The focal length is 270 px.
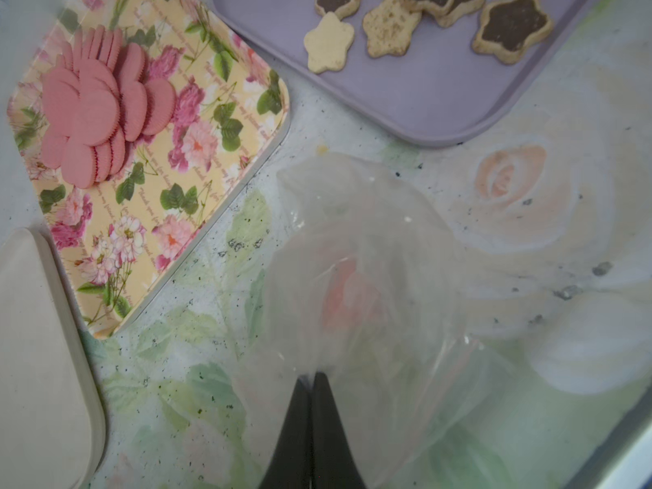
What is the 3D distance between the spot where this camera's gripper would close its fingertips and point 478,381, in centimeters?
7.8

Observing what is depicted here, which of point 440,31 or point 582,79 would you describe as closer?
point 582,79

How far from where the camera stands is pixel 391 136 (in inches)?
5.99

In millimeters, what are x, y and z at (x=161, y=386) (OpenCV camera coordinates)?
(-115, 93, 189)

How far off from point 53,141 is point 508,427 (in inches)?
16.12

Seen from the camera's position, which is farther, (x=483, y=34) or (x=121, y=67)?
(x=121, y=67)

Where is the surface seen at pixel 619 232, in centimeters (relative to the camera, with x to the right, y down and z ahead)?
(11.9, -0.5, 11.6)

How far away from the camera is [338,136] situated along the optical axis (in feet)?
0.534

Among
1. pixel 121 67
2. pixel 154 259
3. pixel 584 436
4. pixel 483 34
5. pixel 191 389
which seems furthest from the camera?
pixel 121 67

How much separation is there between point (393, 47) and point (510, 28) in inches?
2.13

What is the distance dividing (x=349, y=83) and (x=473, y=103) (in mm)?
67

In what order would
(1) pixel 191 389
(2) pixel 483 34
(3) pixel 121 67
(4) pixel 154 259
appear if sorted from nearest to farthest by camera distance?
(2) pixel 483 34, (1) pixel 191 389, (4) pixel 154 259, (3) pixel 121 67

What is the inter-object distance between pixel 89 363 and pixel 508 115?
1.075 feet

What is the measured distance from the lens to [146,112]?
212 mm

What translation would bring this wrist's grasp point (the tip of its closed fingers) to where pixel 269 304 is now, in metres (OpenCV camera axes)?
(-0.029, -0.016, 0.062)

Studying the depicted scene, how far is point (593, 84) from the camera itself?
0.124 metres

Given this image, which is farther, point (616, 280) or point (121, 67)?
point (121, 67)

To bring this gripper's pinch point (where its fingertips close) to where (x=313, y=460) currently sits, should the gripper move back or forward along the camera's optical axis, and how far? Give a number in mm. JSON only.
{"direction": "back", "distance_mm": 30}

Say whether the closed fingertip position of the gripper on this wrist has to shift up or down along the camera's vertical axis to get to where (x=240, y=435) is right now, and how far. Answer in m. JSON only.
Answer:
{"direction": "down", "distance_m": 0.059}

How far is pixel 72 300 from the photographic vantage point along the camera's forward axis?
0.764ft

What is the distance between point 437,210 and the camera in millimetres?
140

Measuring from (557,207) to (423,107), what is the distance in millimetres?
76

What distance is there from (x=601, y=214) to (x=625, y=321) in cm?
4.0

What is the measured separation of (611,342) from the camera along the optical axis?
0.114 m

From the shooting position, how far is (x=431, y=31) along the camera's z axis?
14.8 centimetres

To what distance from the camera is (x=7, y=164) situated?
30.8 cm

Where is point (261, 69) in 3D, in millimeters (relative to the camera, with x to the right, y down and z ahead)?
(-42, -105, 171)
